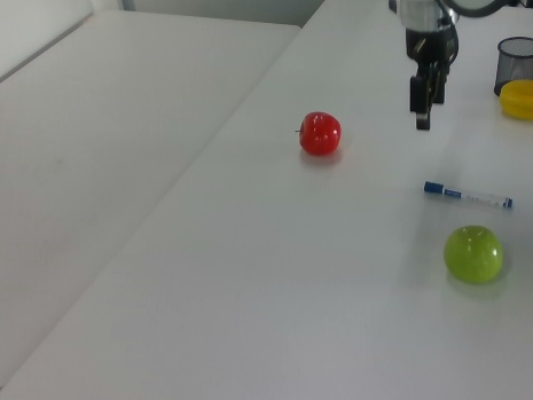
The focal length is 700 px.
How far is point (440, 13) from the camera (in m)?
1.01
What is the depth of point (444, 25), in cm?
102.7
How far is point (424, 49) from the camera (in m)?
1.06
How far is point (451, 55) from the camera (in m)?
1.07
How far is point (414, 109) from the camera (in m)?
1.08
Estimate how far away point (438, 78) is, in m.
1.09
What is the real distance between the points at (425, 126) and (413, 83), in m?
0.09
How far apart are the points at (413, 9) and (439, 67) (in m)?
0.13
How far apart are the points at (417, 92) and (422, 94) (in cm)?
1.1
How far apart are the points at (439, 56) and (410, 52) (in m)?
0.04
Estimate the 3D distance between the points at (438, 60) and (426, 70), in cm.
2.3
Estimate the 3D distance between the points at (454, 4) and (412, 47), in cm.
16.5
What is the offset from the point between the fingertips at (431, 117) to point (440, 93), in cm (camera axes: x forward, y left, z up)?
1.6, -1.9, 4.2
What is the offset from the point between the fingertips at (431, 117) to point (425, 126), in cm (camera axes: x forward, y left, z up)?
-5.0, 1.9, -1.9
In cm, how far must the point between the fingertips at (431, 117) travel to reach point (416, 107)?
8.5
